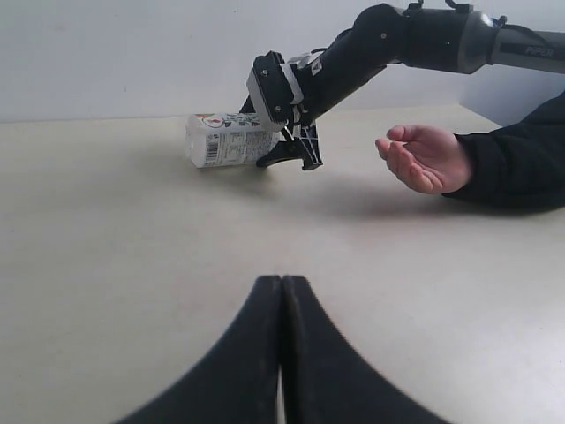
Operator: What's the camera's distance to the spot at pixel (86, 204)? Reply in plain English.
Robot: The scene depth at the spot at pixel (86, 204) is 18.0 inches.
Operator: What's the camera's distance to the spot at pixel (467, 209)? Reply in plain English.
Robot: The scene depth at the spot at pixel (467, 209) is 24.2 inches.
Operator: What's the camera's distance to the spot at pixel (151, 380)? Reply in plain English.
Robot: The scene depth at the spot at pixel (151, 380) is 12.0 inches.
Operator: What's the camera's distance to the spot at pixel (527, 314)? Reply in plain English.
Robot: The scene depth at the spot at pixel (527, 314) is 17.8 inches.
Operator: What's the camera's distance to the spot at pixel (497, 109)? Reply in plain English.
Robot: The scene depth at the spot at pixel (497, 109) is 44.4 inches.
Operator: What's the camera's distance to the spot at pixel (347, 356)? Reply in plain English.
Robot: The scene depth at the spot at pixel (347, 356) is 3.1 inches.
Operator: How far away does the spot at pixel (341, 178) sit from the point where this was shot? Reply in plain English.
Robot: In this image, the depth of the spot at pixel (341, 178) is roughly 24.3 inches.
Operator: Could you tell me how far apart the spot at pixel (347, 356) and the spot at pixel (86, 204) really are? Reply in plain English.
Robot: Going straight from the spot at pixel (347, 356) to the spot at pixel (86, 204) covers 17.2 inches.
